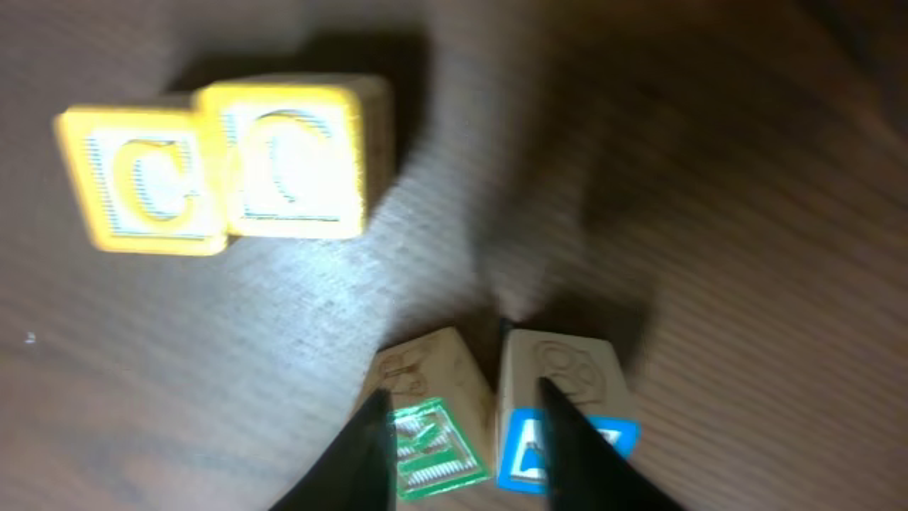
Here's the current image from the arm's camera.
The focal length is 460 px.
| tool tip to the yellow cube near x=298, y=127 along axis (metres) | 0.016 |
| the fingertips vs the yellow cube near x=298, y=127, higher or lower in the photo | lower |
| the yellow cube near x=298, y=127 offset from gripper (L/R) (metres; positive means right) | -0.028 |
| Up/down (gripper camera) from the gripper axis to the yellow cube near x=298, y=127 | up |
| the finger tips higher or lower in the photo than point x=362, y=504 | higher |
